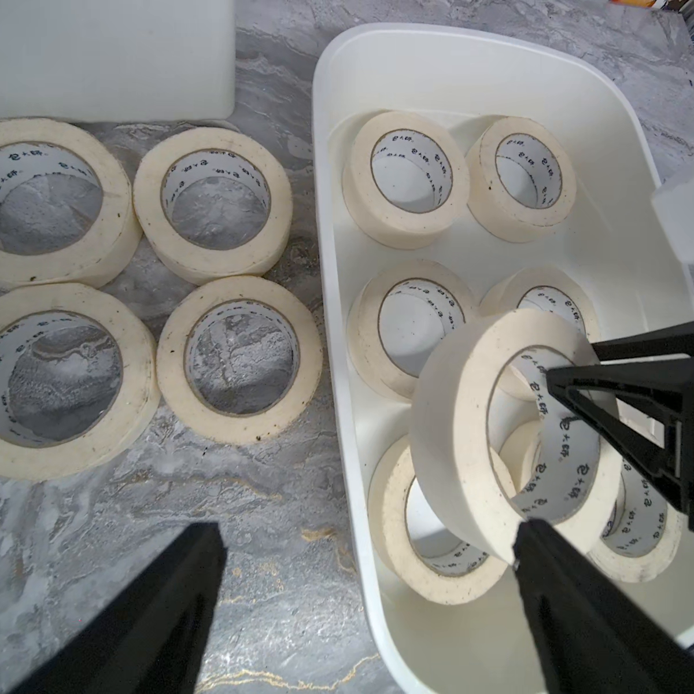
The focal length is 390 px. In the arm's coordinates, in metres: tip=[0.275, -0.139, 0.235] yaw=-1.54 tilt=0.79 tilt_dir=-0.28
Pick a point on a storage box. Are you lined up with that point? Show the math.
Storage box: at (325, 181)
Spot straight below the gripper: (285, 475)
Offset right in the picture ≈ 0.009 m
Offset up in the picture ≈ 0.182 m
Picture right, in the arm's axes = (cos(yaw), sin(yaw)) = (cos(-1.54), sin(-1.54)) = (0.031, -1.000)
Picture up, in the arm's axes = (-sin(yaw), cos(yaw)) = (1.000, 0.031)
Move = offset right × picture right + offset up × picture up = 0.009 × (0.031, -1.000) + 0.182 × (1.000, 0.031) = (0.182, -0.003) m
Goal = tip + move = (0.275, -0.139) + (0.182, -0.003) = (0.457, -0.142) m
Distance to move = √(0.182² + (-0.003)²) = 0.182 m
Lined up (within 0.02 m)? 0.182 ≥ 0.02, so no
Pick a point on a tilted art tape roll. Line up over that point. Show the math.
Tilted art tape roll: at (459, 432)
Spot straight below the gripper: (285, 475)
Offset right in the picture ≈ 0.073 m
Offset up in the picture ≈ 0.027 m
Picture right, in the arm's axes = (cos(yaw), sin(yaw)) = (cos(-1.54), sin(-1.54)) = (0.031, -1.000)
Picture up, in the arm's axes = (-sin(yaw), cos(yaw)) = (1.000, 0.031)
Move = offset right × picture right + offset up × picture up = 0.073 × (0.031, -1.000) + 0.027 × (1.000, 0.031) = (0.029, -0.072) m
Goal = tip + move = (0.275, -0.139) + (0.029, -0.072) = (0.304, -0.211) m
Distance to move = √(0.029² + (-0.072)²) = 0.078 m
Lined up before moving (within 0.02 m)? 0.078 ≥ 0.02, so no
